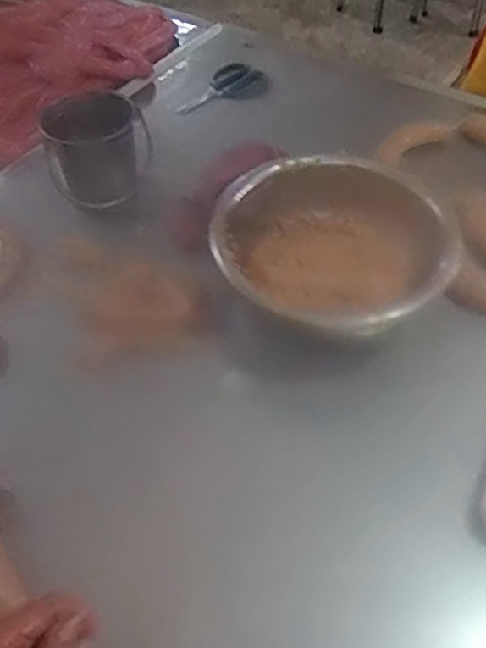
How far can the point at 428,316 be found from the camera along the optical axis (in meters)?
0.754

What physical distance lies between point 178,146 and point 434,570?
82.1cm

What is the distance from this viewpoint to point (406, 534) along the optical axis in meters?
0.637

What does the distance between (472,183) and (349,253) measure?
0.336m

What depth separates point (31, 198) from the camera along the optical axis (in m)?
0.914

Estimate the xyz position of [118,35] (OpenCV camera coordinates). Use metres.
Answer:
(-0.243, -0.562, 1.180)

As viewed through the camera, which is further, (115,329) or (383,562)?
(115,329)

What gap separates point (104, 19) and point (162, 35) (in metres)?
0.118

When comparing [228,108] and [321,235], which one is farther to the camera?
[228,108]

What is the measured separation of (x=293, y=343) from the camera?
74.5 cm

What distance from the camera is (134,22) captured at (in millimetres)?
1182

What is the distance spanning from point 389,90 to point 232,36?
33.0 cm

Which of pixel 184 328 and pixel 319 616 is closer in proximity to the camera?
pixel 319 616

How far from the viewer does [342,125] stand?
1219 millimetres

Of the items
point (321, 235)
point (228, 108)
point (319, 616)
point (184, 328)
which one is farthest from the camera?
point (228, 108)

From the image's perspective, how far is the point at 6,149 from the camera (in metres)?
1.027

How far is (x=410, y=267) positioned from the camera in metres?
0.812

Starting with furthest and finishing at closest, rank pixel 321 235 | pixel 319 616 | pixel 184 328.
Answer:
pixel 321 235, pixel 184 328, pixel 319 616

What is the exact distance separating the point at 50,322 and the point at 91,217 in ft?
0.670

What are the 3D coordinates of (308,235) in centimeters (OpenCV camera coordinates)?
(8.7, -11.7, 82.5)

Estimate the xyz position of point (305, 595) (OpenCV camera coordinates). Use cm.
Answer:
(5.8, 25.3, 61.3)

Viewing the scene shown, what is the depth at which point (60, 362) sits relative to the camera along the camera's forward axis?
0.729m

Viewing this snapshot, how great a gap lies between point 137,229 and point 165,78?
42.2 cm
